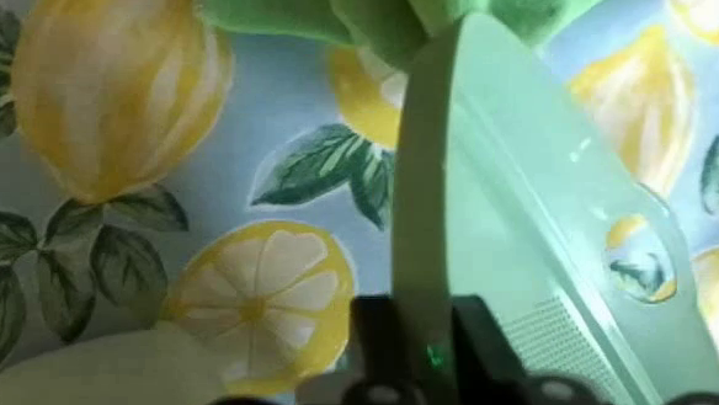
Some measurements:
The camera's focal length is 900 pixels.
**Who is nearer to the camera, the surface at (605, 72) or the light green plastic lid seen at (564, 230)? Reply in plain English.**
Of the surface at (605, 72) and the light green plastic lid seen at (564, 230), the camera is closer to the light green plastic lid seen at (564, 230).

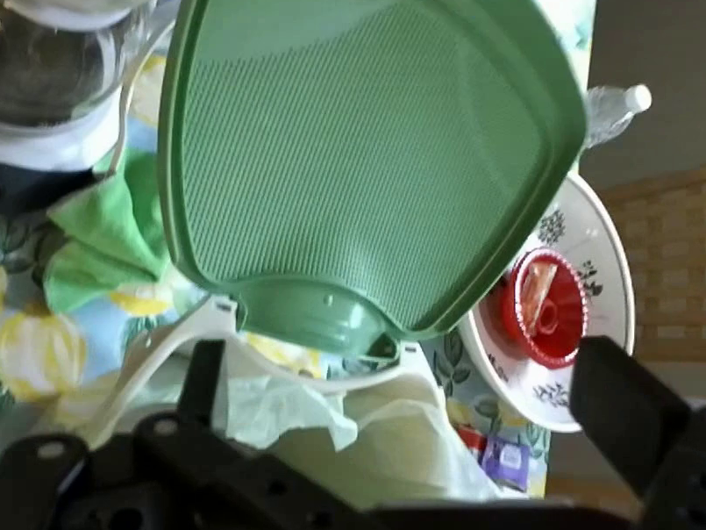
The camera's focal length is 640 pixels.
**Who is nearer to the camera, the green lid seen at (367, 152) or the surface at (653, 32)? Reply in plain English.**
Of the green lid seen at (367, 152) and the surface at (653, 32), the camera is closer to the green lid seen at (367, 152).

